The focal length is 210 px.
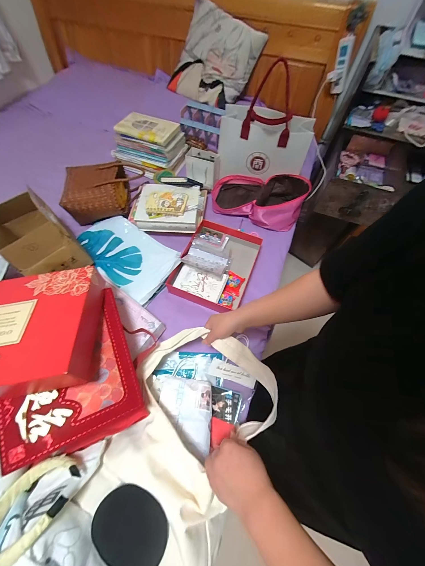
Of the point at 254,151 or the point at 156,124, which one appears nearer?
the point at 254,151

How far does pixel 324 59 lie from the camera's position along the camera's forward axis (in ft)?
2.869

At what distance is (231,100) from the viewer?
41.98 inches

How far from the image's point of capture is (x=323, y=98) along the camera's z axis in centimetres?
88.2

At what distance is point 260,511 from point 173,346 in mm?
356

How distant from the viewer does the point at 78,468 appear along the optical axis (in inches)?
15.42

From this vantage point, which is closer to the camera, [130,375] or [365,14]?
[130,375]

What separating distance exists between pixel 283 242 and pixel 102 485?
2.731 feet

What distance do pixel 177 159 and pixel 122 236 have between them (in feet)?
1.596

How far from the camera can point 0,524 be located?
35.9 centimetres

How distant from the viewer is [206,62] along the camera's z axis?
1.008 meters

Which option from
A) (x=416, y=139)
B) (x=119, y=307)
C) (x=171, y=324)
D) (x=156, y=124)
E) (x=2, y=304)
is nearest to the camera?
(x=2, y=304)

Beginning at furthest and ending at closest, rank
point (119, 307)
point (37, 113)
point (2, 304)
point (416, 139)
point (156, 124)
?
1. point (37, 113)
2. point (156, 124)
3. point (416, 139)
4. point (119, 307)
5. point (2, 304)

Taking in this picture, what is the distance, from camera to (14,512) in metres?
0.351

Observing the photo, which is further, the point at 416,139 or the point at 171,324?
the point at 416,139

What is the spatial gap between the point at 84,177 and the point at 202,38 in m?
0.813

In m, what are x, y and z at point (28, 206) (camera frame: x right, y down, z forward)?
(-0.597, -0.250, 0.690)

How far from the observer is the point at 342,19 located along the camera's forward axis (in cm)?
70.7

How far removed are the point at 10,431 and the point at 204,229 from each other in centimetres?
70.5

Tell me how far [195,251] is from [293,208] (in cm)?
38.5

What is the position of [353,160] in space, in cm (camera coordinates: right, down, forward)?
(58.4, -50.7, 87.4)

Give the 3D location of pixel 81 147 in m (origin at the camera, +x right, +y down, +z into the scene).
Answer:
(-0.787, -0.819, 1.281)

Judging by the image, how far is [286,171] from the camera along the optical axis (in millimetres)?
876
